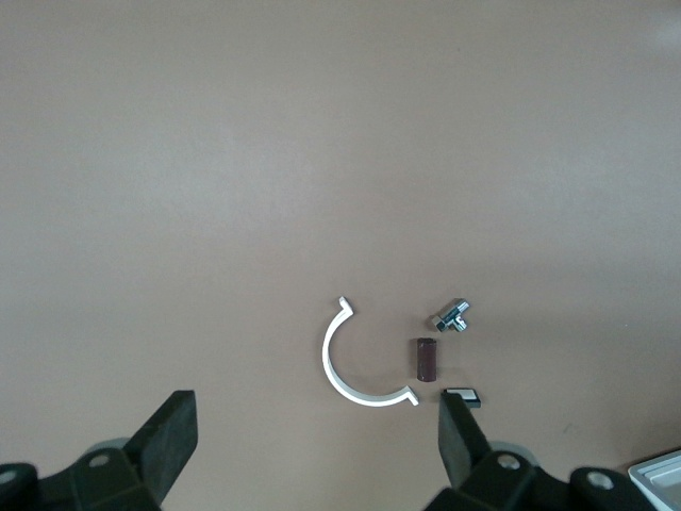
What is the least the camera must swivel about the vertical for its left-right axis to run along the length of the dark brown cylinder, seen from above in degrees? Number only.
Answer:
90
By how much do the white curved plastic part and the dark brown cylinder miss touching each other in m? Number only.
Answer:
0.02
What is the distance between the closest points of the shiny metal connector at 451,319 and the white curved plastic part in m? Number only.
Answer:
0.09
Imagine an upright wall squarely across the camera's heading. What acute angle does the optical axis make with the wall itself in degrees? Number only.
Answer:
6
